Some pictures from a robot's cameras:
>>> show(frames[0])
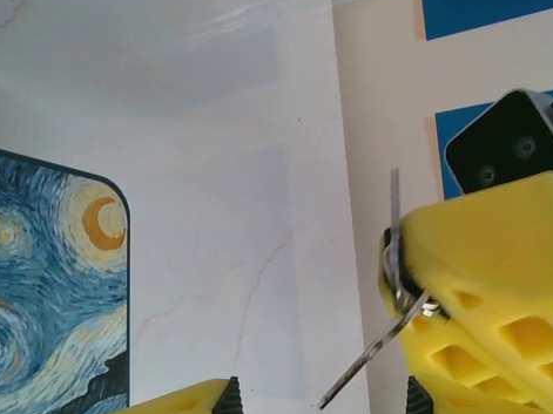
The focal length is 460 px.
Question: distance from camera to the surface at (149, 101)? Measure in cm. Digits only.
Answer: 31.7

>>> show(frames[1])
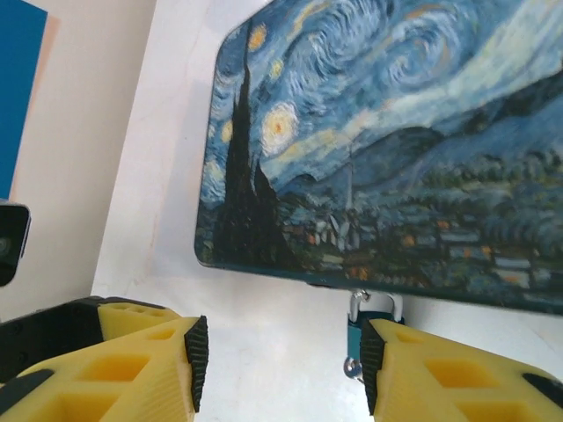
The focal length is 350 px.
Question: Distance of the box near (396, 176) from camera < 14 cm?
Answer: yes

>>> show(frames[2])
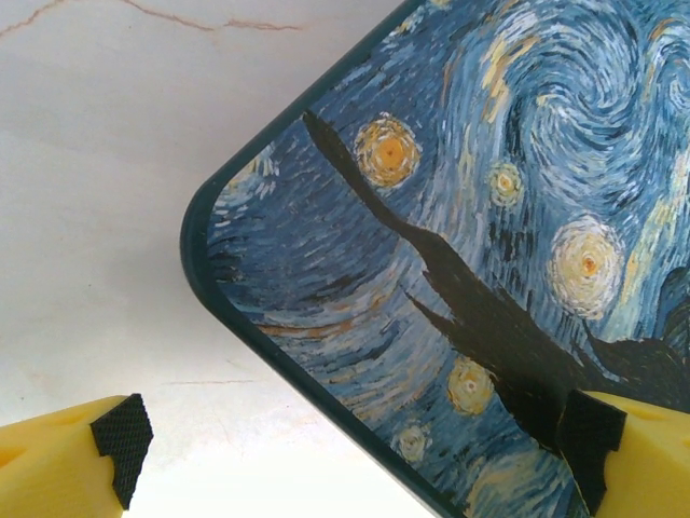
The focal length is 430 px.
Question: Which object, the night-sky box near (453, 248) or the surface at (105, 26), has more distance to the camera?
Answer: surface at (105, 26)

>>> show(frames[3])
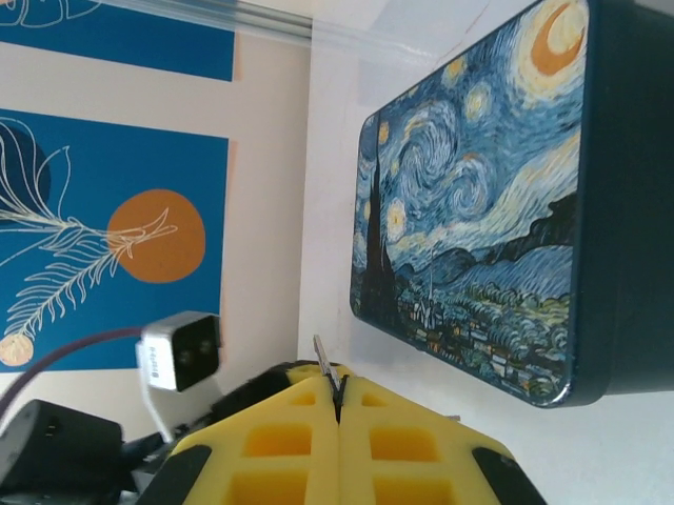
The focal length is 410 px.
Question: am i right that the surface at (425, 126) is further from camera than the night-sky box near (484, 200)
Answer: yes

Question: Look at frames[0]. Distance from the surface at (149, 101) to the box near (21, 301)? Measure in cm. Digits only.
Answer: 20.1

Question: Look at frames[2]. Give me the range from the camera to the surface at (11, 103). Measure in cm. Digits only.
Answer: 11.7

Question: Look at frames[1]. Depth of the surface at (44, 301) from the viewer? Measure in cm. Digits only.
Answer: 58.9

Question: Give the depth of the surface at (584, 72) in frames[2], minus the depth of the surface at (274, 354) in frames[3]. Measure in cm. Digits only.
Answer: -65.0

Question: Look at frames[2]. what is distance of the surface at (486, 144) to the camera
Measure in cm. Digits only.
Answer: 10.7

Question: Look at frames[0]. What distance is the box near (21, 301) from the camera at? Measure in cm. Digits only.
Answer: 14.2

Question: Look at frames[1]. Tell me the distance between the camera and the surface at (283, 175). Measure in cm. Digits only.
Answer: 13.6

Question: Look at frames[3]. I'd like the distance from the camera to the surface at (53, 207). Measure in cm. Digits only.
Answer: 66.6

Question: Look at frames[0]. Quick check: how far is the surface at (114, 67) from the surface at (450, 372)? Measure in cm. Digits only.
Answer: 26.6

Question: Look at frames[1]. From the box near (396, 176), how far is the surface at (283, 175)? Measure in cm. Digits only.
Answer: 4.9

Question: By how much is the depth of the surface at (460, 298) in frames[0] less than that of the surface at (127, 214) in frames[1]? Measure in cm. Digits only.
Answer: 40.6

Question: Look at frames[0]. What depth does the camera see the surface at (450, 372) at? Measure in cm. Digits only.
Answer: 10.2

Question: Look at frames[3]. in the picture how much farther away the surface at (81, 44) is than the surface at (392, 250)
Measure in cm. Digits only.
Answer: 46.9

